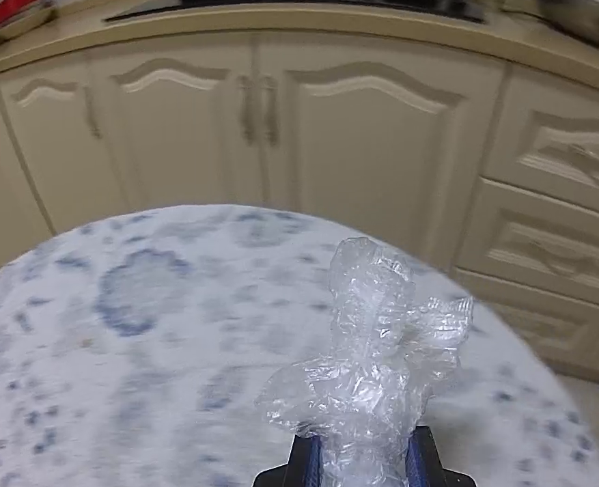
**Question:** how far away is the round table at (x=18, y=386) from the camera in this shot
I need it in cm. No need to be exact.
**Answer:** Roughly 23cm

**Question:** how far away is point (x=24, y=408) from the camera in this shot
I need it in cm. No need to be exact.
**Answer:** Roughly 22cm

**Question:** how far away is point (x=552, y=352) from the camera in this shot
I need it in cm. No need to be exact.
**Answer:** Roughly 90cm

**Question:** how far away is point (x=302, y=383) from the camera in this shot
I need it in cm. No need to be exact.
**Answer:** Roughly 13cm

